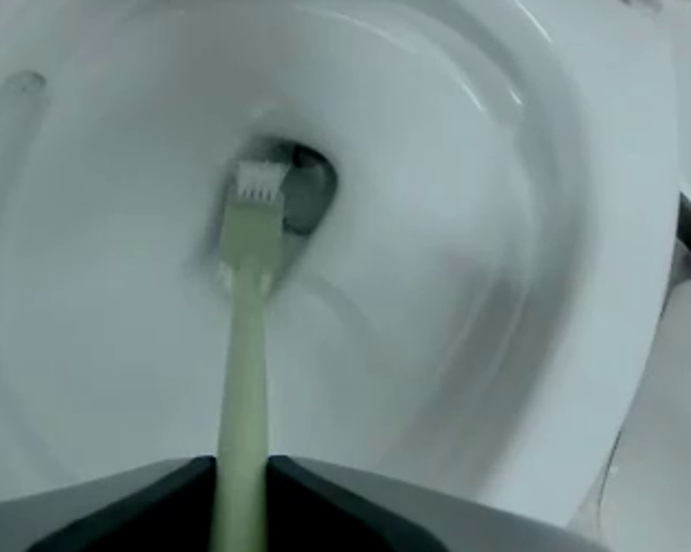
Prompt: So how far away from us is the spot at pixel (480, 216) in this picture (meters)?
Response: approximately 0.182 m

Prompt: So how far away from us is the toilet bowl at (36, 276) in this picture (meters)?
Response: approximately 0.158 m

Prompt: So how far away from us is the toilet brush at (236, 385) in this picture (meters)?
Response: approximately 0.121 m

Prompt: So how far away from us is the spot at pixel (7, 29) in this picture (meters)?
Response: approximately 0.094 m

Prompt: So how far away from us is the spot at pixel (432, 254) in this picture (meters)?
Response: approximately 0.211 m

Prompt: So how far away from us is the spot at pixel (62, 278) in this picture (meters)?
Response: approximately 0.173 m

